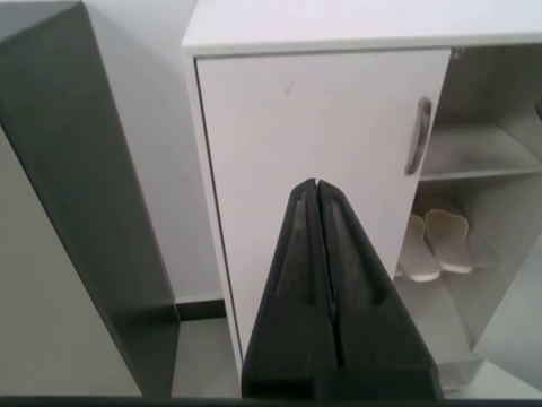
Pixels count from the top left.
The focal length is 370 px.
As far as I can tell, the surface at [532, 300] is 57.9 centimetres from the camera.
As far as I can tell, the surface at [334, 96] is 36.7 centimetres from the camera.
As far as I can tell, the surface at [84, 110] is 51.3 centimetres from the camera.
As far as I can tell, the surface at [413, 100] is 37.5 centimetres from the camera.
As far as I can tell, the surface at [531, 81] is 54.1 centimetres from the camera.
As far as I can tell, the surface at [11, 363] is 58.4 centimetres from the camera.
The photo places the surface at [460, 126] at a depth of 62.1 centimetres.
